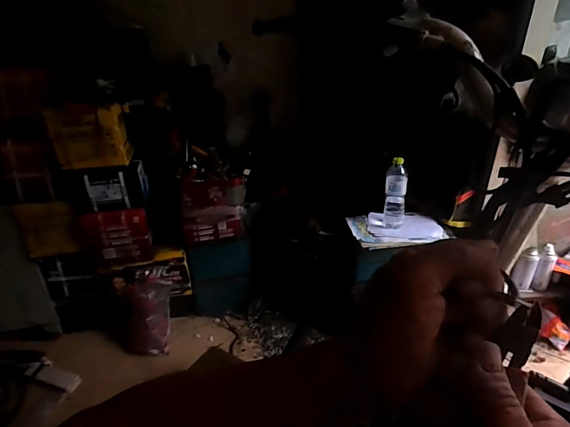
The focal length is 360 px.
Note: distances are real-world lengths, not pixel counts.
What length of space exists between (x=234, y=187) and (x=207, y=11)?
80.9cm

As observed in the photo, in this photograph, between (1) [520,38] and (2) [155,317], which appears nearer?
(1) [520,38]

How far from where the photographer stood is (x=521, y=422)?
182 mm

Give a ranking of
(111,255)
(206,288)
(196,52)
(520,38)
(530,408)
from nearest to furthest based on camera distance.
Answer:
1. (530,408)
2. (520,38)
3. (111,255)
4. (206,288)
5. (196,52)

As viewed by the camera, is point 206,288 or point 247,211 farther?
point 247,211

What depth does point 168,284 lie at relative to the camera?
124.8 cm

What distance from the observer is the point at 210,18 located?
1528 mm

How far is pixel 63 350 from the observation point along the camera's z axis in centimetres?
130.9

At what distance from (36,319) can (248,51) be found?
133.0 centimetres

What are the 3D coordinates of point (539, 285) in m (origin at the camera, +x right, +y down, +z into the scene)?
(0.885, 0.254, 1.245)

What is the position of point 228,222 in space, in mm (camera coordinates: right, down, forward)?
(-200, 33, 1282)

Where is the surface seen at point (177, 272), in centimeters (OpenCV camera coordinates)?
(-39.3, 21.9, 131.1)

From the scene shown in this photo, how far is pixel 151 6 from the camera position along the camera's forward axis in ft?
4.724

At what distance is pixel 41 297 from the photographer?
4.031ft

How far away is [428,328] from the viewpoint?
0.711 feet

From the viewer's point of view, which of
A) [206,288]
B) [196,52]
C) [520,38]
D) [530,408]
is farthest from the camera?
[196,52]

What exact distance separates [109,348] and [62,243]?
1.865 ft

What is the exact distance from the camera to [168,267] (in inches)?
50.75

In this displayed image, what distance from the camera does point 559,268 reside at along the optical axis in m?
1.214

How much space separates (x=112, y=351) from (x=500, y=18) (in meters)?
1.977

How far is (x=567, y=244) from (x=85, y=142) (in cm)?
166.0

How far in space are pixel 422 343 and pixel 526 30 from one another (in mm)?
1074

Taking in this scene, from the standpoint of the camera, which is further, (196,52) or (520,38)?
(196,52)
